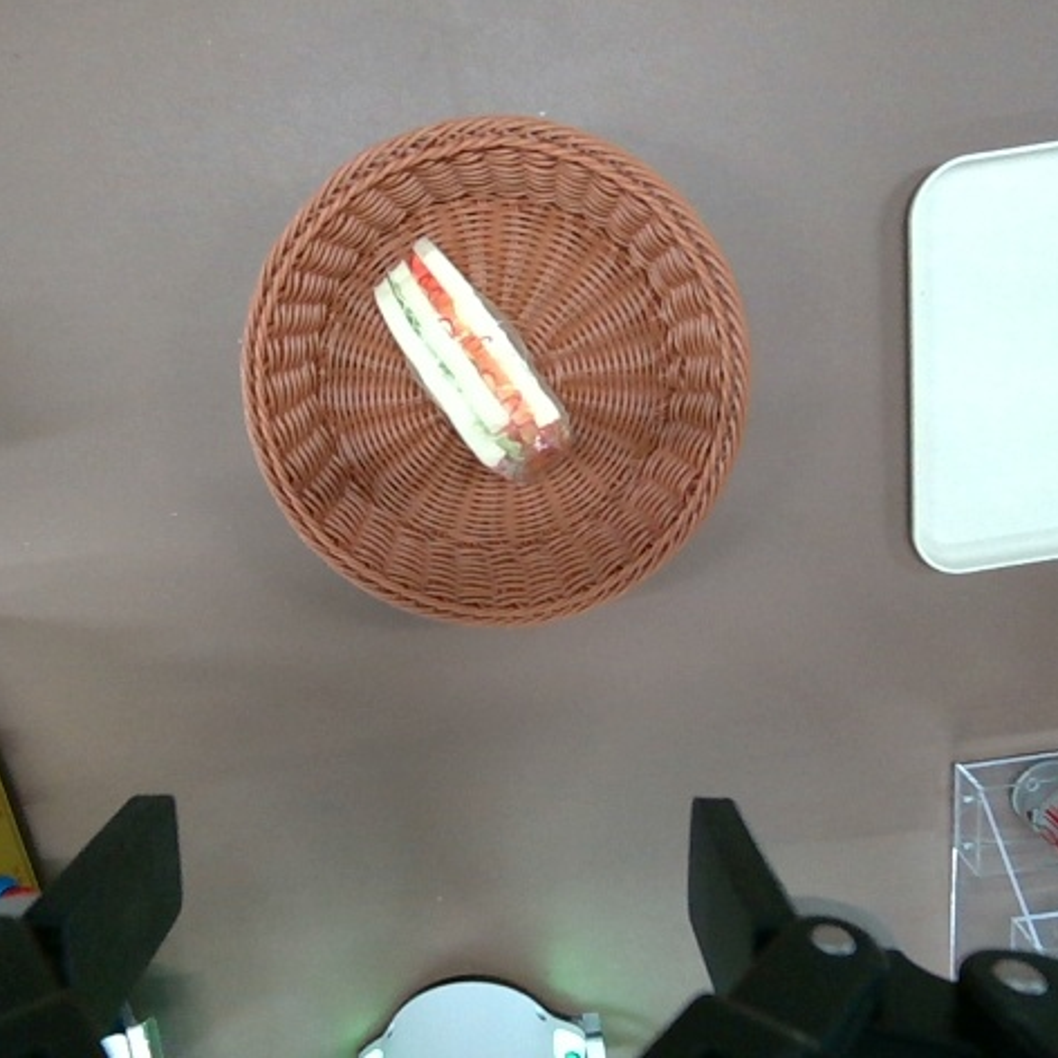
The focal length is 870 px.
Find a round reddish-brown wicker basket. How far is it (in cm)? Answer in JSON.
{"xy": [321, 474], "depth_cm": 54.3}
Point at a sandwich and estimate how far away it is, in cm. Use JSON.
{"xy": [467, 359], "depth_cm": 45.7}
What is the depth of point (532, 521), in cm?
57.2
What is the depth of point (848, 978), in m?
0.097
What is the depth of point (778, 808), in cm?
65.6
